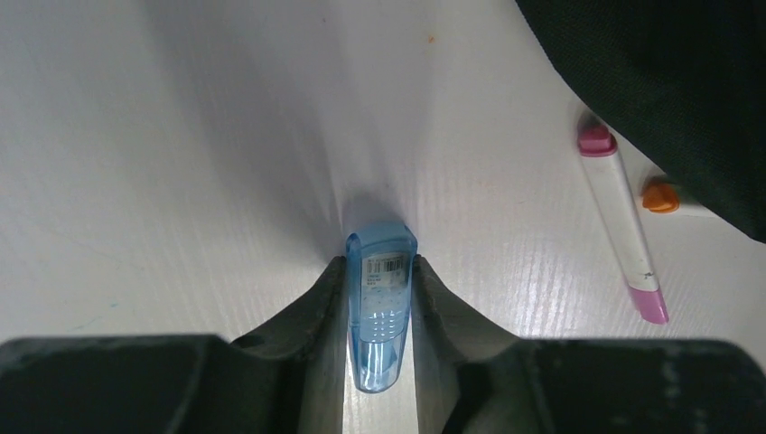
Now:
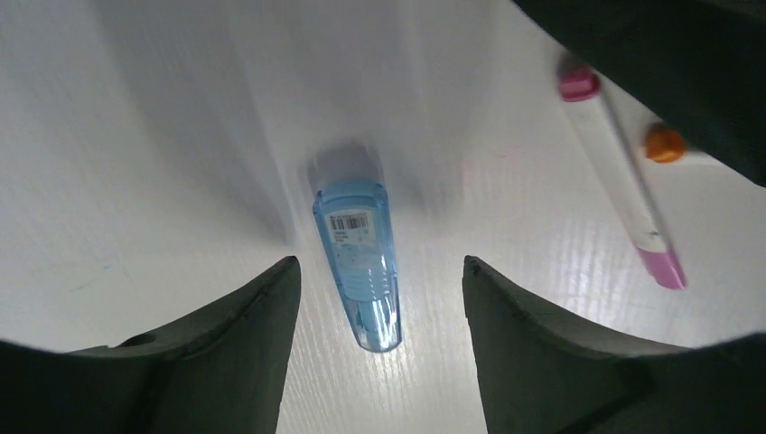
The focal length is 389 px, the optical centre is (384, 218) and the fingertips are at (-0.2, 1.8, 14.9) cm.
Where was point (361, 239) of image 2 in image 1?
[392, 281]
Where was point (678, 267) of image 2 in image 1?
[663, 304]
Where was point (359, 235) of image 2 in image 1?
[391, 277]
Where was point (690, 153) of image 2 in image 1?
[684, 205]
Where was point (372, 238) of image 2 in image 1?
[402, 279]
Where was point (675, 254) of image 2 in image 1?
[661, 293]
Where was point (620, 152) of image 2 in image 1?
[627, 203]
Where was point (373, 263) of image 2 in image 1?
[396, 304]
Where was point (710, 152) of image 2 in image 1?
[712, 208]
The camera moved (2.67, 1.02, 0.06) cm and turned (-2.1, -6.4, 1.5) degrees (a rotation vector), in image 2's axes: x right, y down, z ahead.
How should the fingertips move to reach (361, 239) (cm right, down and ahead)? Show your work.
Match in image 1: (392, 281)
Lens distortion: small
With the camera's turn undone = (392, 281) rotated by (2.1, 6.4, -1.5) degrees = (437, 266)
Disparity in x = 437 − 361 = 76 px
Pixels from centre = 437 − 384 = 53 px
Depth = (focal length × move right − pixels from centre × move ahead) / disparity = (389 × 2.67 − 53 × 0.06) / 76 = (1038.63 − 3.18) / 76 = 1035.45 / 76 = 13.6 cm
Right of the camera = (x − centre x) × depth / focal length = (361 − 384) × 13.6 / 389 = -0.8 cm
Down from the camera = (y − centre y) × depth / focal length = (239 − 218) × 13.6 / 389 = 0.7 cm
From the fingertips = (right, down, depth) − fingertips = (-0.8, 0.7, 13.6) − (-0.2, 1.8, 14.9) = (-0.6, -1.1, -1.3) cm
If I closed now, would that point be between the fingertips? maybe
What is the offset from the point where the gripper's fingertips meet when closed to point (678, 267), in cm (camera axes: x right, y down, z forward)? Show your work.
Match in image 1: (663, 304)
Lens distortion: small
With the camera's turn undone = (663, 304) rotated by (2.1, 6.4, -1.5) degrees = (735, 288)
Disparity in x = 735 − 678 = 57 px
Pixels from centre = 735 − 384 = 351 px
Depth = (focal length × move right − pixels from centre × move ahead) / disparity = (389 × 2.67 − 351 × 0.06) / 57 = (1038.63 − 21.06) / 57 = 1017.57 / 57 = 17.9 cm
Right of the camera ≈ 13.7 cm
Down from the camera ≈ 2.3 cm
From the fingertips = (right, down, depth) − fingertips = (13.7, 2.3, 17.9) − (-0.2, 1.8, 14.9) = (13.9, 0.5, 3.0) cm
If I closed now, would that point be between the fingertips? no
